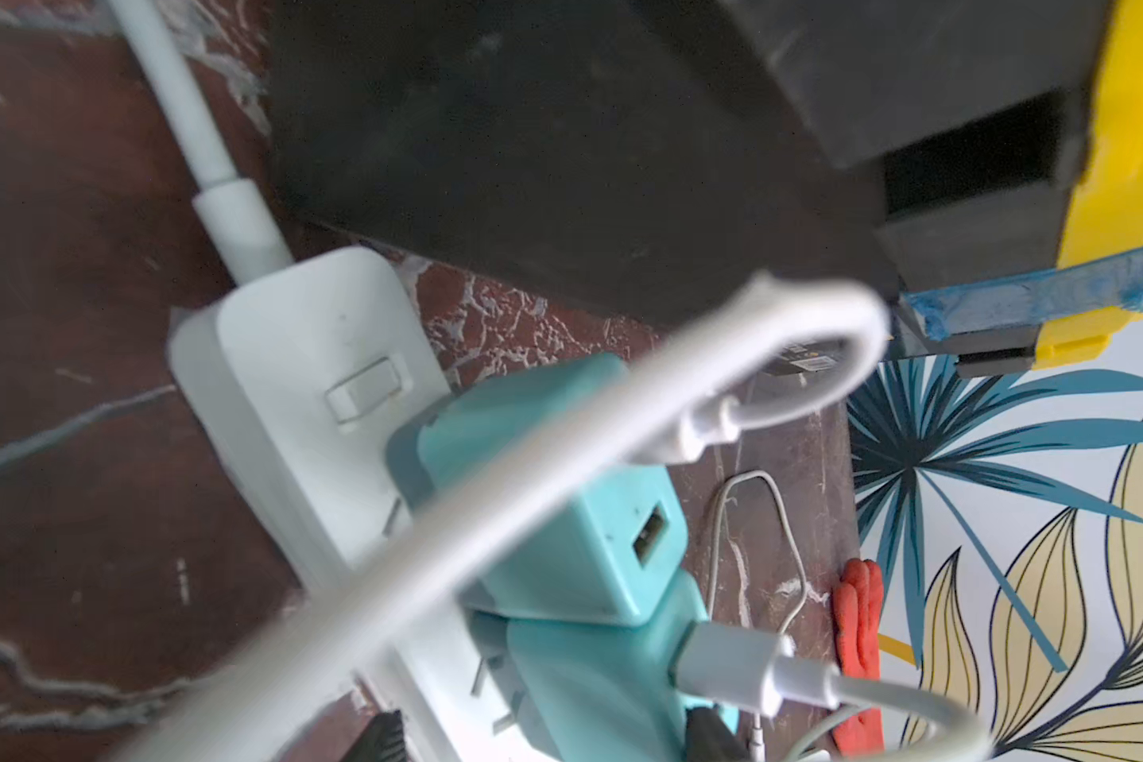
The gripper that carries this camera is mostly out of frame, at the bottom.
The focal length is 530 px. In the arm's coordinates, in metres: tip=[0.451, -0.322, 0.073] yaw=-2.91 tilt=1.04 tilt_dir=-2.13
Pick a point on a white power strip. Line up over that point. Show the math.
White power strip: at (304, 368)
Going straight down, the gripper lands at: (435, 699)
Offset right in the picture ~ -0.034 m
Offset up in the picture ~ 0.060 m
Picture right, in the arm's axes = (cos(yaw), sin(yaw)) = (cos(-2.91), sin(-2.91)) = (-0.973, -0.230)
Picture up, in the arm's axes = (-sin(yaw), cos(yaw)) = (0.230, -0.973)
Move = offset right * picture right + offset up * picture up = -0.034 * (-0.973, -0.230) + 0.060 * (0.230, -0.973) = (0.047, -0.051) m
Goal = tip + move = (0.451, -0.322) + (0.047, -0.051) = (0.498, -0.373) m
Length of the move = sqrt(0.047**2 + (-0.051)**2) = 0.069 m
Lined up to begin with (within 0.02 m)? 0.069 >= 0.02, so no
